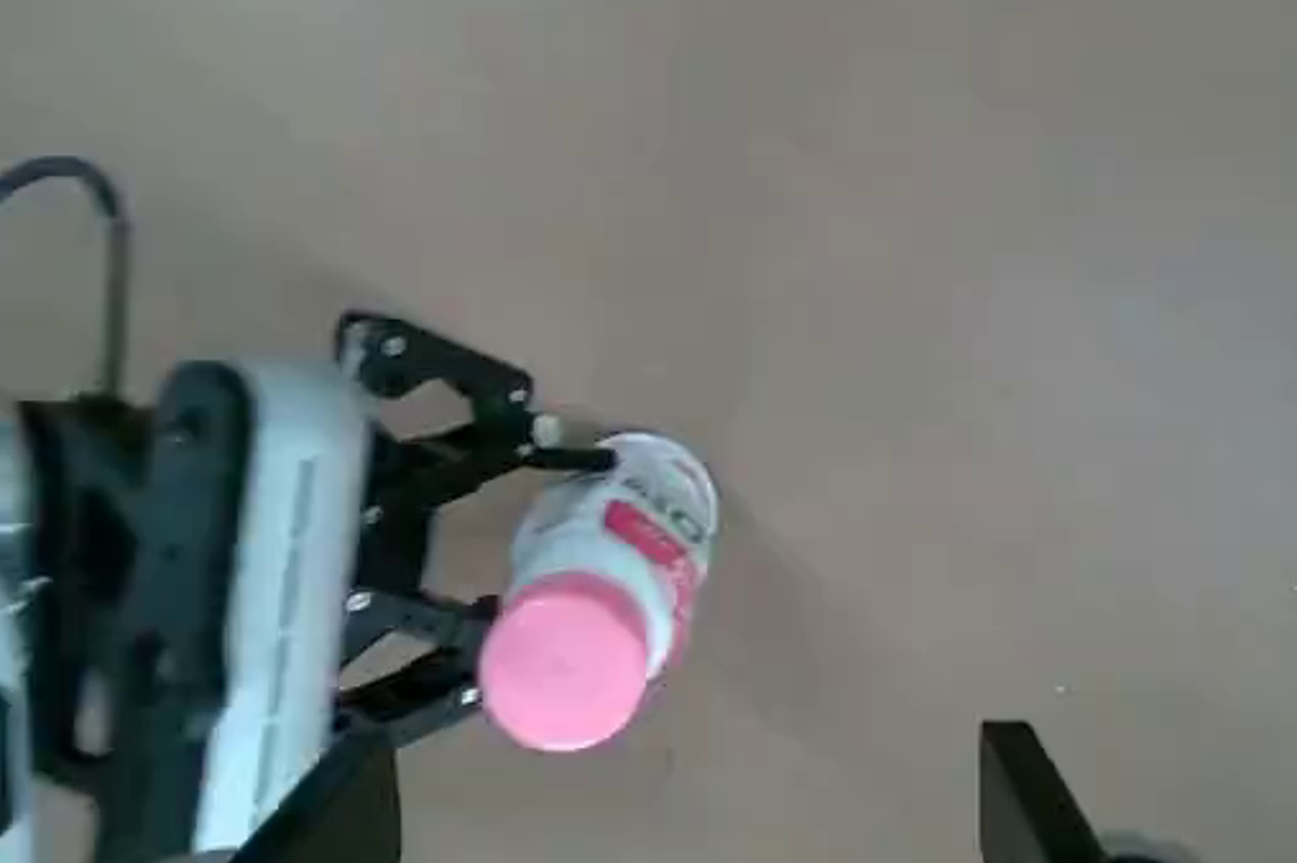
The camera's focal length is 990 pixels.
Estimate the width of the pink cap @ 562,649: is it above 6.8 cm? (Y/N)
N
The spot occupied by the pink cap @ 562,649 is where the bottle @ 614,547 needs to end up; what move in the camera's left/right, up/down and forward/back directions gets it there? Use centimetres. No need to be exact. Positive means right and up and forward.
[-1, -2, -3]
